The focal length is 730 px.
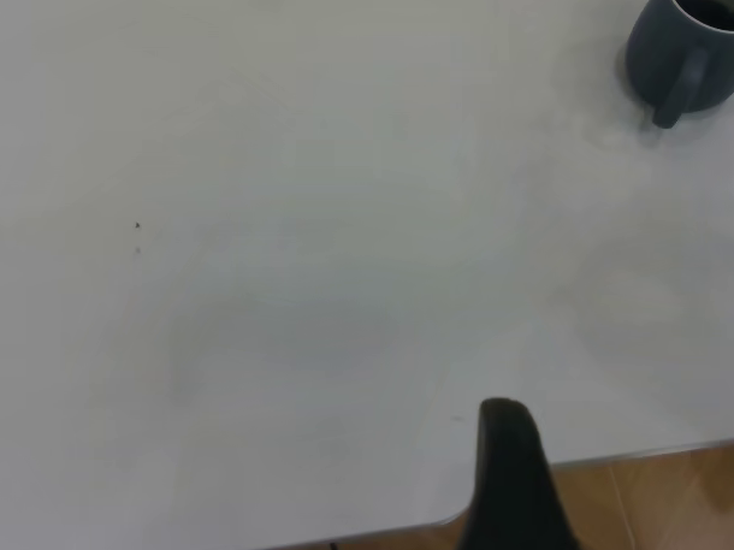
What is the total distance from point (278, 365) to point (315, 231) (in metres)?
0.105

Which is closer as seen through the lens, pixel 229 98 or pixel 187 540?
pixel 187 540

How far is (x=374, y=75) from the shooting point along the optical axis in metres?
0.603

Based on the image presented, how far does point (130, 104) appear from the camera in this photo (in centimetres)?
59.1

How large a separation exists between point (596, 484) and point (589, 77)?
1090mm

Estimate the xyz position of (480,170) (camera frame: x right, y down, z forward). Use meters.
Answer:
(0.087, -0.080, 0.561)

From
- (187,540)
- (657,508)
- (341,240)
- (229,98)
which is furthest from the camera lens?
(657,508)

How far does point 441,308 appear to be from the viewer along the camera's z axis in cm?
51.0

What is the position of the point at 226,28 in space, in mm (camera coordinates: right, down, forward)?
(-117, -207, 626)

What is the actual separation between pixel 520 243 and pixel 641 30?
0.189 metres

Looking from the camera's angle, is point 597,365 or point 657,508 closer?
point 597,365

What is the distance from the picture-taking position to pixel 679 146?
1.871 ft

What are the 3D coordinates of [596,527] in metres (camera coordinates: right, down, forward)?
(0.449, 0.496, 1.442)

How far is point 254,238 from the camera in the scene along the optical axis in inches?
21.10

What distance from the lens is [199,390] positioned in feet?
1.591

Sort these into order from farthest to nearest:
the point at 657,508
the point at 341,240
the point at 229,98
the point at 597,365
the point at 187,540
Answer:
1. the point at 657,508
2. the point at 229,98
3. the point at 341,240
4. the point at 597,365
5. the point at 187,540

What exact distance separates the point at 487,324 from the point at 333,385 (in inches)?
4.47

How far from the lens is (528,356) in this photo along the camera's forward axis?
1.618 feet

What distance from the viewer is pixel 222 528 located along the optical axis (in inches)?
17.58

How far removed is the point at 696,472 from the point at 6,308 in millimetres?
1389

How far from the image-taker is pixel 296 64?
1.998 feet

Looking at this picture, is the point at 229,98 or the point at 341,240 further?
the point at 229,98

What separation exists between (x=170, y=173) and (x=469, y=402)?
0.280 m
